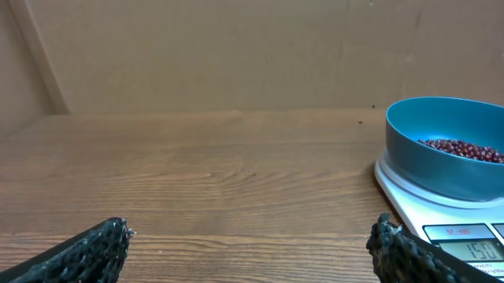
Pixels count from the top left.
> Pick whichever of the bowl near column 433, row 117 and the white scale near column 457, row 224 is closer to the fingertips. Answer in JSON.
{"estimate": "white scale"}
